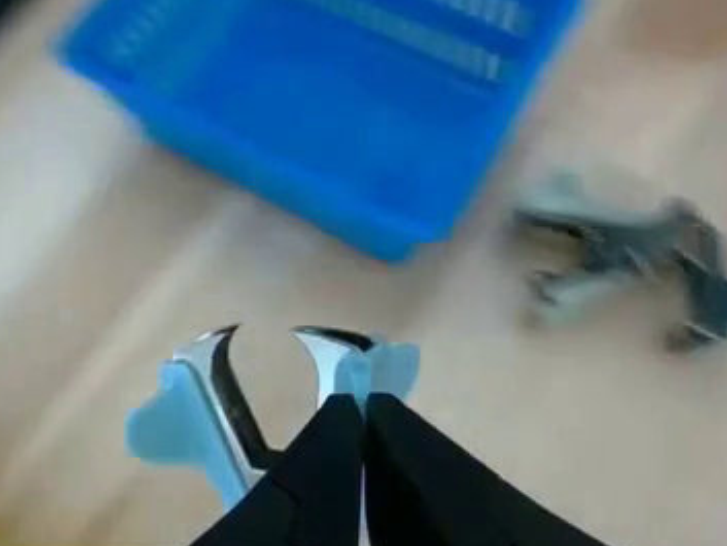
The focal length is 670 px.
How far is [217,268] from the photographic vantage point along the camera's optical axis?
260mm

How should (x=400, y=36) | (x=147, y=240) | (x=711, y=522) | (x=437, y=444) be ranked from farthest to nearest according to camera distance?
(x=400, y=36) → (x=147, y=240) → (x=711, y=522) → (x=437, y=444)

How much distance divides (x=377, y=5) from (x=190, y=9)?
0.258ft

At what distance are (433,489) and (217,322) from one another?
191 millimetres

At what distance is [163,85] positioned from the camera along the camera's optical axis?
284 mm

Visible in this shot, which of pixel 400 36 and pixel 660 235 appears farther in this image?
pixel 400 36

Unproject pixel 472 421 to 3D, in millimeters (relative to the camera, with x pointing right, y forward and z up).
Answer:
(38, 239, -53)

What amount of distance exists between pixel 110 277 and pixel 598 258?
18.3 cm

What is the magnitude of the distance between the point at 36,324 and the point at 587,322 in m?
0.21

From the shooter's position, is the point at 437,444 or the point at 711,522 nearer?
the point at 437,444

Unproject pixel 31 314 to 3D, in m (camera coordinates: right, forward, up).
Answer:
(-0.132, 0.253, -0.016)

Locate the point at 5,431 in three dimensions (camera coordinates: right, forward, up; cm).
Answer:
(-13.5, 23.5, -6.0)

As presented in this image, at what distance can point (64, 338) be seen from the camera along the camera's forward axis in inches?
9.80

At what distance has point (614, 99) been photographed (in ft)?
0.95

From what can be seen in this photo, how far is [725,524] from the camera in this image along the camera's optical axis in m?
0.23

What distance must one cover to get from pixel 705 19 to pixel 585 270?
14.4cm

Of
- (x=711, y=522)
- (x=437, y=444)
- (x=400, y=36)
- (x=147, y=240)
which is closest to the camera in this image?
(x=437, y=444)

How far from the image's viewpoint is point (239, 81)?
0.959ft

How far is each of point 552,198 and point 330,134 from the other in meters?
0.09

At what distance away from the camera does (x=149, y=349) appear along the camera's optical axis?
24.7cm

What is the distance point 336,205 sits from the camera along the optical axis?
0.722ft

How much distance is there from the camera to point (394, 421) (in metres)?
0.09

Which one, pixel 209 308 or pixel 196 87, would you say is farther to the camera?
pixel 196 87
